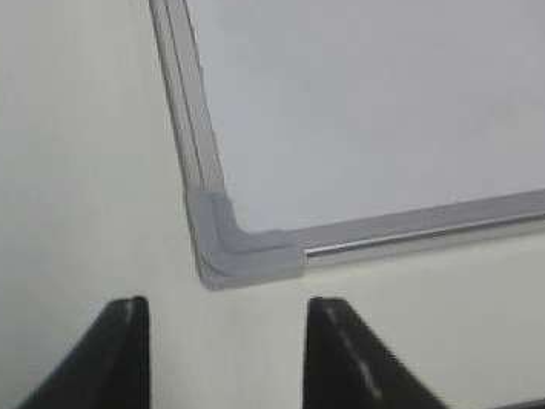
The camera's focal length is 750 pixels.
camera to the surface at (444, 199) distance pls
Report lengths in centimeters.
About 37.6 centimeters
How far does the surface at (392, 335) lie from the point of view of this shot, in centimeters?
About 35.4 centimeters
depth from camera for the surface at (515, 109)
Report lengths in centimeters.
About 40.2 centimeters
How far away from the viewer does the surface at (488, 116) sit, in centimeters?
About 39.9 centimeters
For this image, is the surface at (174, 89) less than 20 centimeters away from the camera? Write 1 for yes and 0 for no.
0
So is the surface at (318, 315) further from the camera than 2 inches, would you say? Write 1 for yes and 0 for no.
1
